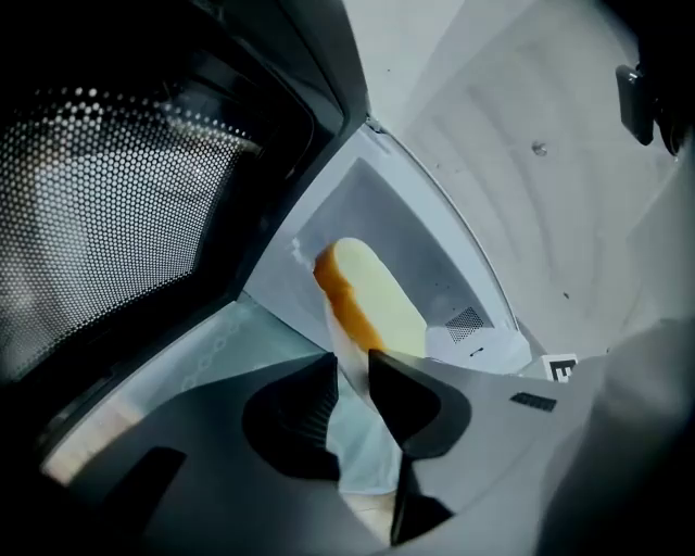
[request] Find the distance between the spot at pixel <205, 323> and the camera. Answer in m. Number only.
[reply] 0.129
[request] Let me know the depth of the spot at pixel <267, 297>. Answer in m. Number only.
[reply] 0.173
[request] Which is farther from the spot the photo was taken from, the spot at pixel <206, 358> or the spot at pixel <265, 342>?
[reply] spot at pixel <265, 342>
